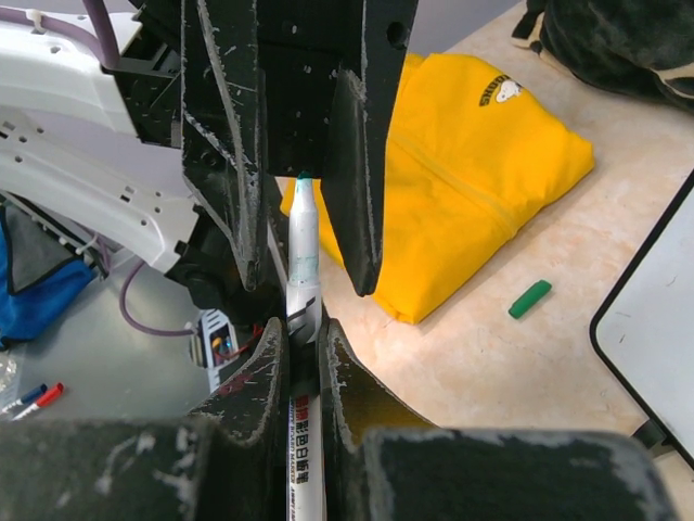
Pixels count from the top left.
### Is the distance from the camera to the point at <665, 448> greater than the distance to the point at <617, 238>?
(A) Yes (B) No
B

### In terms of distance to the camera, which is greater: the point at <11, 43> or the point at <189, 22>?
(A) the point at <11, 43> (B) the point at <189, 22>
A

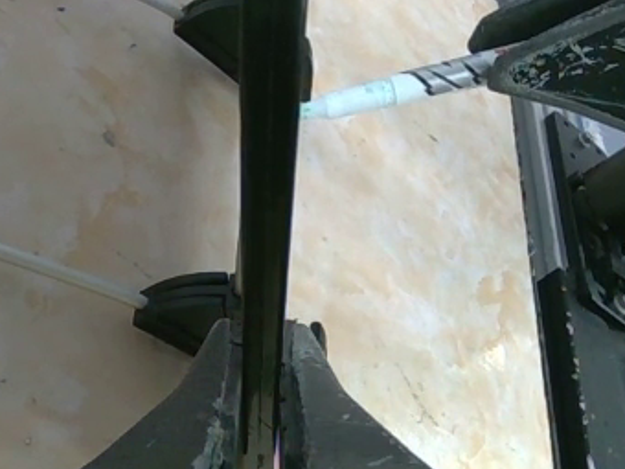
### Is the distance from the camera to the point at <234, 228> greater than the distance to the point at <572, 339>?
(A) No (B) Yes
A

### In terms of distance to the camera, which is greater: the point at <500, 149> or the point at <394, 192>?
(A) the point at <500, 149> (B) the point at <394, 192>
A

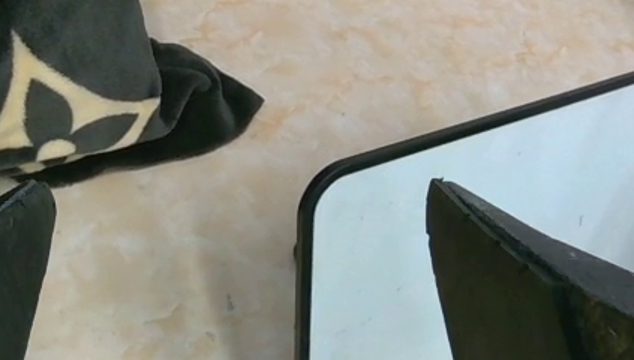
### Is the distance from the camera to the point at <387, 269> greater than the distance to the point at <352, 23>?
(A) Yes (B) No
B

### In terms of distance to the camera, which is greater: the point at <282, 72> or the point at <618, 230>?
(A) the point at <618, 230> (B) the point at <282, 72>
B

